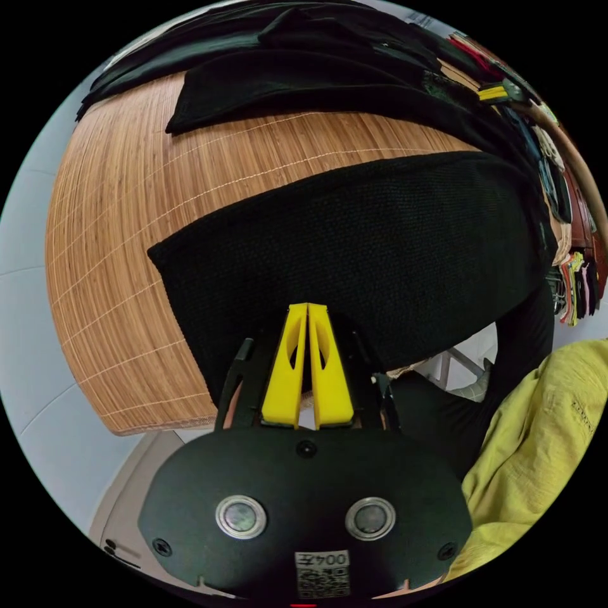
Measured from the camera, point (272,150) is 19 centimeters away.
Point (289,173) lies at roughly 20 centimeters from the camera.
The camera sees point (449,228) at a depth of 21 centimeters.
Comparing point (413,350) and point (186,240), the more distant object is point (413,350).
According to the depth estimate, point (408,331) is 24 centimeters from the camera.
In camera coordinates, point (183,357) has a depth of 24 centimeters.
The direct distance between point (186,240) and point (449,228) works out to 39 centimeters.
